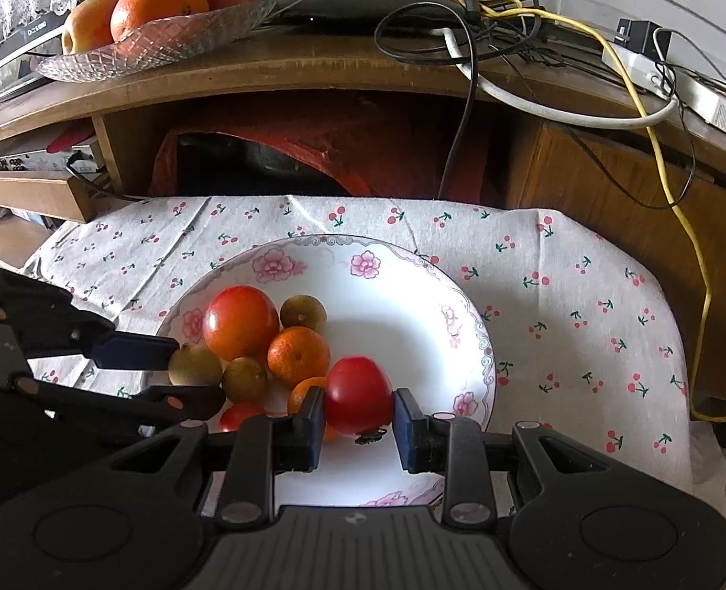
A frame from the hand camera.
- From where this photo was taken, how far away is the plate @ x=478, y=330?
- 0.195 metres
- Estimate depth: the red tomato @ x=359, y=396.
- 0.135 metres
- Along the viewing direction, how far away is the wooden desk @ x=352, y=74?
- 0.230 metres
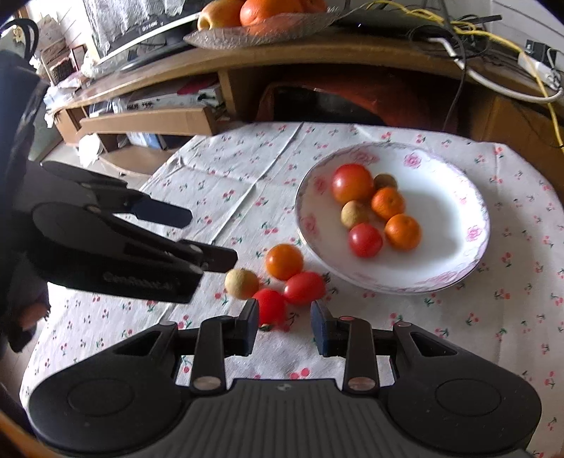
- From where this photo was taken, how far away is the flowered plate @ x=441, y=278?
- 0.173 metres
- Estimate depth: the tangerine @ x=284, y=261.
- 0.208 metres
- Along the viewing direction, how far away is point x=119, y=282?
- 0.089 metres
